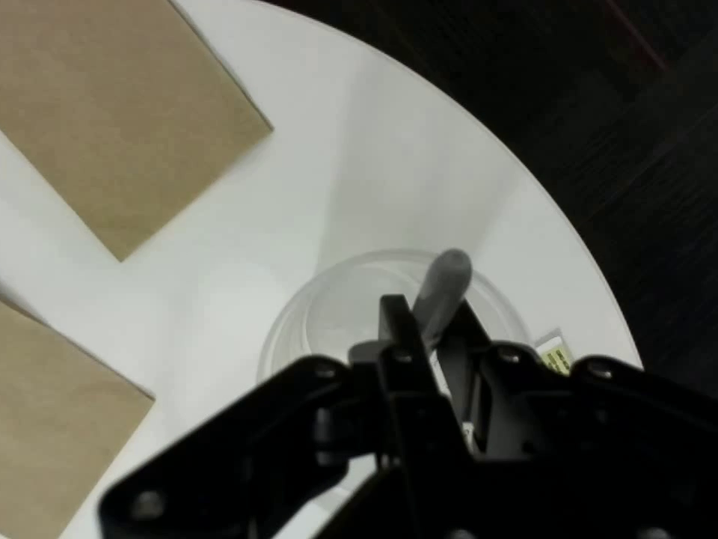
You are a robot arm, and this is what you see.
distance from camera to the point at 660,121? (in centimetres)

The z-distance from the camera to the point at 660,121 is 106.9 cm.

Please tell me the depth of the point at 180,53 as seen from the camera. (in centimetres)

From the viewpoint of this photo, the point at 180,53 is 26.0 cm away.

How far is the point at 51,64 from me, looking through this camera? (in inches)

In this image, the depth of the point at 51,64 is roughly 10.0 in.

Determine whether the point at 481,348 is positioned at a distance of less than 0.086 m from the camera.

No

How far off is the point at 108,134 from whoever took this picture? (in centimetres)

The estimated depth of the point at 108,134 from the camera is 26.1 cm.

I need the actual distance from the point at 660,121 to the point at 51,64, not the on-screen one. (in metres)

Measured point to point, the point at 660,121 and the point at 51,64 are 1.094 m apart.

